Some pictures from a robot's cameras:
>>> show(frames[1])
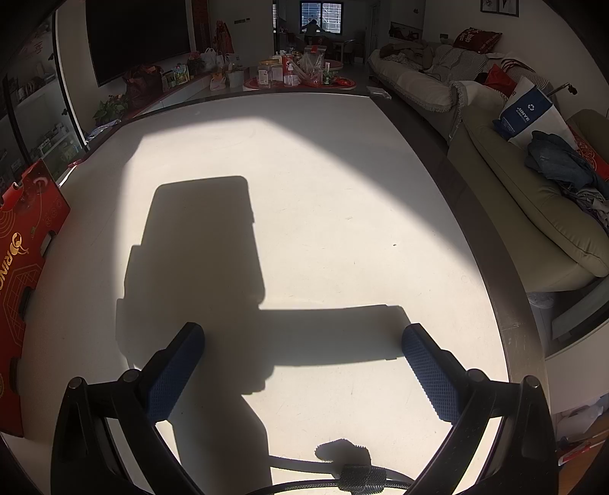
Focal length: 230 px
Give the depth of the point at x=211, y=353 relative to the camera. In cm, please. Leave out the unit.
11.7
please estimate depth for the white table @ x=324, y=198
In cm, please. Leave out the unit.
18.7
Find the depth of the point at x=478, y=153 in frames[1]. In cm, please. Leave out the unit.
68.9
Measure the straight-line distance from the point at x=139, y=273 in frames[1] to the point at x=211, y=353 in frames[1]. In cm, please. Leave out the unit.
8.9
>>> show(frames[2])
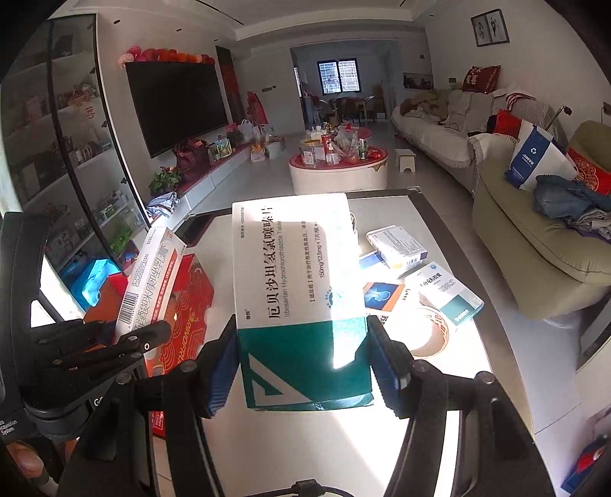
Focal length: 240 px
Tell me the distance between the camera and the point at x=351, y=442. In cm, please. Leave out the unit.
20.0
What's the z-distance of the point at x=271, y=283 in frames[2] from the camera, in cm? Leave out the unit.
10.7
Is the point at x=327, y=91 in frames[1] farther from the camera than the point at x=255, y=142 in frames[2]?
No
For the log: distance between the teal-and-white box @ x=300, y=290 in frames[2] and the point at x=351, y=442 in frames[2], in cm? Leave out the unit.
21.7
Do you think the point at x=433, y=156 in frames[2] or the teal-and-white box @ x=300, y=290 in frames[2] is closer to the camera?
teal-and-white box @ x=300, y=290 in frames[2]
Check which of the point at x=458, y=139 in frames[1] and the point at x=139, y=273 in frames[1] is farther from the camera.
point at x=458, y=139 in frames[1]
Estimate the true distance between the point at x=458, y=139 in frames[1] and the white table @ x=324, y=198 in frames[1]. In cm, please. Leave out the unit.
112.7
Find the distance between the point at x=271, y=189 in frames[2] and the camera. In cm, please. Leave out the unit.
231.1
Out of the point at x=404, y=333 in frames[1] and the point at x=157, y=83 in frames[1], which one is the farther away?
point at x=157, y=83 in frames[1]
